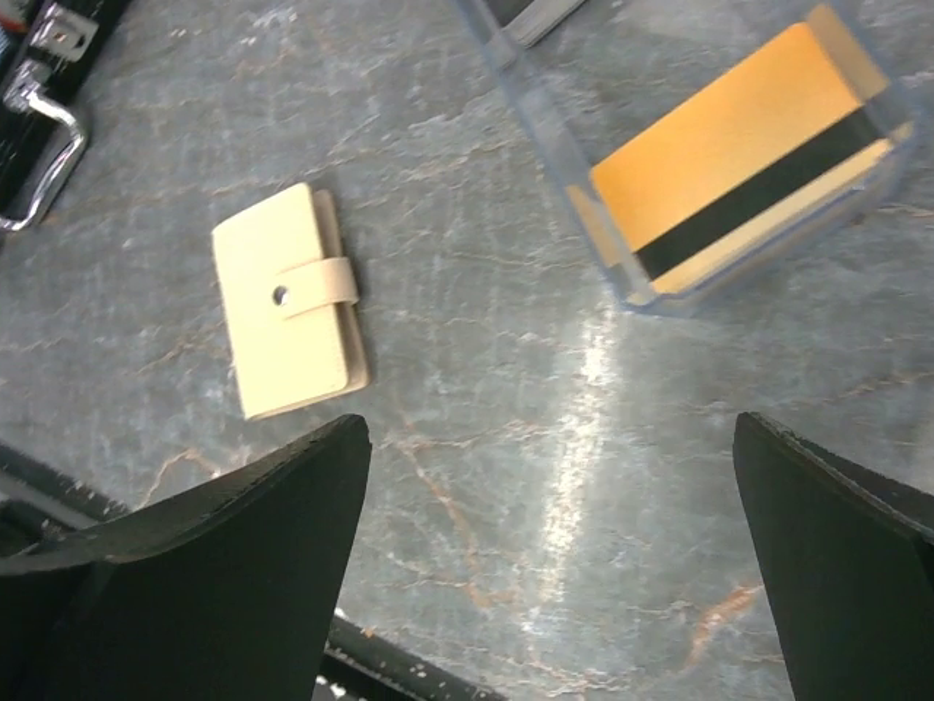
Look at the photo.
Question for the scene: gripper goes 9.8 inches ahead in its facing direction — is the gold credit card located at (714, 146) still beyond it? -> No.
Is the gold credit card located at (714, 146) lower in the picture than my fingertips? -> No.
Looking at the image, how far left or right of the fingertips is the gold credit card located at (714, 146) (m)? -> 0.055 metres right.
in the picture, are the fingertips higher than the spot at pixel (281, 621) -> Yes.
